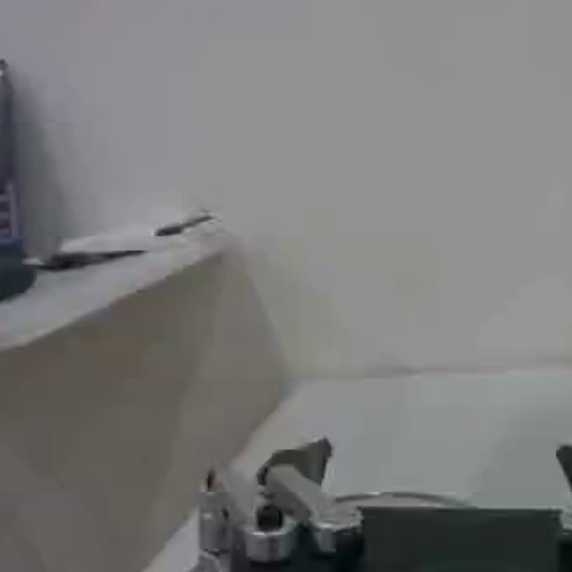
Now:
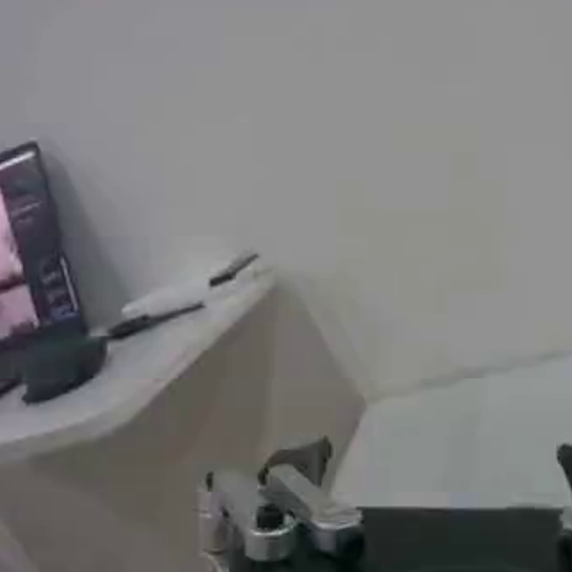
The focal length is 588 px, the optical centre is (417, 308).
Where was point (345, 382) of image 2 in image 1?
[276, 359]
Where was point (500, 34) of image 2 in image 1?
[481, 46]
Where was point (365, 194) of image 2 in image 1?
[327, 175]
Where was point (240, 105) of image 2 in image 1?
[220, 66]
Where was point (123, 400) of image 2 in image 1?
[36, 318]
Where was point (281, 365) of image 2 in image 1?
[215, 330]
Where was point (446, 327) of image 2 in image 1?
[384, 320]
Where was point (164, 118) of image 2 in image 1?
[142, 63]
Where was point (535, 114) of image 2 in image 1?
[502, 129]
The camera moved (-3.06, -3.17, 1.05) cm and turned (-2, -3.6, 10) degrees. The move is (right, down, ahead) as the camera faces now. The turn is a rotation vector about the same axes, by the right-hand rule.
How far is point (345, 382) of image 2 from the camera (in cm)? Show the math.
Match in image 1: (276, 359)
Lens distortion: small
With the camera's turn undone = (276, 359) rotated by (2, 3.6, -10) degrees = (324, 358)
Shift in y = 358 - 382 = -24 px
Pixels from centre = 358 - 308 = 50 px
Depth = (focal length * move down - pixels from centre * move ahead) / shift = (588 * (-3.17) - 50 * 1.05) / (-24) = (-1863.96 - 52.5) / (-24) = -1916.46 / (-24) = 79.9 cm
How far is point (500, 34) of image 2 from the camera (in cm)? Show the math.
Match in image 1: (481, 46)
Lens distortion: small
With the camera's turn undone = (481, 46) rotated by (2, 3.6, -10) degrees = (470, 9)
Shift in x = 470 - 500 = -30 px
Pixels from centre = 470 - 417 = 53 px
Depth = (focal length * move right - pixels from centre * move ahead) / shift = (588 * (-3.06) - 53 * 1.05) / (-30) = (-1799.28 - 55.65) / (-30) = -1854.93 / (-30) = 61.8 cm
